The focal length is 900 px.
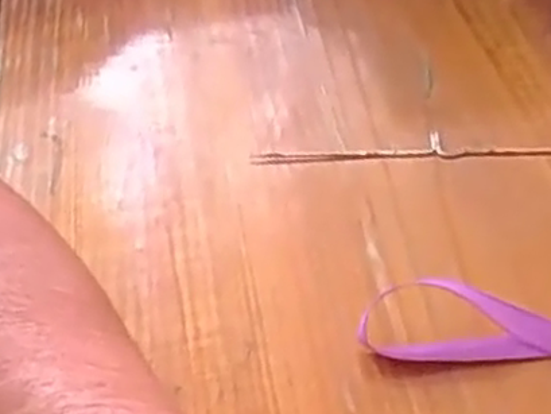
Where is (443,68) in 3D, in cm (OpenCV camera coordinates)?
(7.8, -6.4, 41.5)

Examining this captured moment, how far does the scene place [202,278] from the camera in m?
0.312

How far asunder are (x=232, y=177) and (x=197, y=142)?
1.05 inches

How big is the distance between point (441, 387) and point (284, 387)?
0.161 ft

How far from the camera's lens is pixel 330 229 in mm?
329

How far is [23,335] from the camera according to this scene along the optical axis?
212 mm

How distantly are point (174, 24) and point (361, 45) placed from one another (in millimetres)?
91

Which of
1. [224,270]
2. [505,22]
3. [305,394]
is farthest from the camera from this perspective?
[505,22]

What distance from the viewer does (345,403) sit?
0.275 meters

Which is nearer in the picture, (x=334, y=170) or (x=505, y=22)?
(x=334, y=170)

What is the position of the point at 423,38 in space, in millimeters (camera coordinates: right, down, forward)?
(72, -81, 434)

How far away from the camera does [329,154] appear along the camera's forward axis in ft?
1.199

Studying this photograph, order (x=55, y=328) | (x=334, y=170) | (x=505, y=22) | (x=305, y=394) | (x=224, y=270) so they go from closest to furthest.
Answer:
(x=55, y=328)
(x=305, y=394)
(x=224, y=270)
(x=334, y=170)
(x=505, y=22)

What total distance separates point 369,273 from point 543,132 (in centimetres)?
11.0

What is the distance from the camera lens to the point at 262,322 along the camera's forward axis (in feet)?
0.976

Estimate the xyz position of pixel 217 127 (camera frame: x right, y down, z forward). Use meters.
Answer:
(-0.024, -0.033, 0.382)

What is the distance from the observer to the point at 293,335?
0.296m

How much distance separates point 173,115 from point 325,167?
72 millimetres

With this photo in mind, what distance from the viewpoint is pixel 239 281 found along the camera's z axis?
310mm

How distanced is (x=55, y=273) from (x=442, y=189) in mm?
170

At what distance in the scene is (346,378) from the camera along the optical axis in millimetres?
283

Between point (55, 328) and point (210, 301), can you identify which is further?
point (210, 301)

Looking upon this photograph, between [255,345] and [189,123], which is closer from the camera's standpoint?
[255,345]
